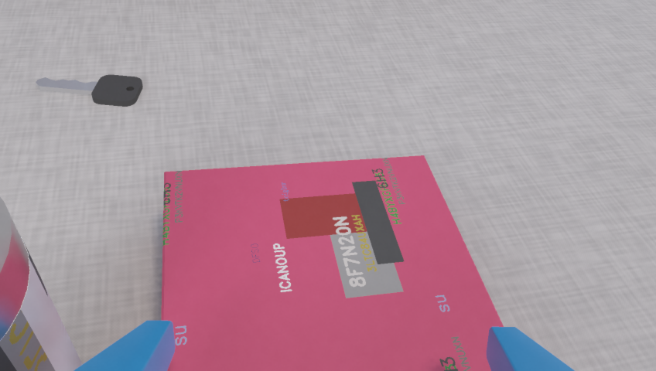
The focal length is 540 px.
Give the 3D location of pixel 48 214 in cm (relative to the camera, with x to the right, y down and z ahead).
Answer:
(-11.8, 1.2, 22.9)

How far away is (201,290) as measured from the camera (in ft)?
0.559

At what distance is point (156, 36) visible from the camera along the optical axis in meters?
0.334

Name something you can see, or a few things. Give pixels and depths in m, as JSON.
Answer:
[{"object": "key", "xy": [100, 90], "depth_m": 0.286}, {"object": "box", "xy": [319, 270], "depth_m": 0.180}]

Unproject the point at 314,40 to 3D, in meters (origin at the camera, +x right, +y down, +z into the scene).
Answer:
(-0.009, -0.093, 0.349)

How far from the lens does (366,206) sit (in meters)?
0.203

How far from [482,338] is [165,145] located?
0.174 meters

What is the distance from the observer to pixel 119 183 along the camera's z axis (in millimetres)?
245

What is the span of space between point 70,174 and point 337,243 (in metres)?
0.135

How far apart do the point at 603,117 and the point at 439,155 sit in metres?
0.113

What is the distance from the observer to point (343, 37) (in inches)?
13.97

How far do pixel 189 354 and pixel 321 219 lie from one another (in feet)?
0.216

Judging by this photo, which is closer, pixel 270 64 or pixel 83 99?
pixel 83 99

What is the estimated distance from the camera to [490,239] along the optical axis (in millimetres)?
243

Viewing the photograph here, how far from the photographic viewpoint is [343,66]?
331 mm

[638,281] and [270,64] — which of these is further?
[270,64]

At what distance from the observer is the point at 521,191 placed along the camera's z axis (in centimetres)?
26.7

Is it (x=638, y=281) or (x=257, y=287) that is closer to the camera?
(x=257, y=287)
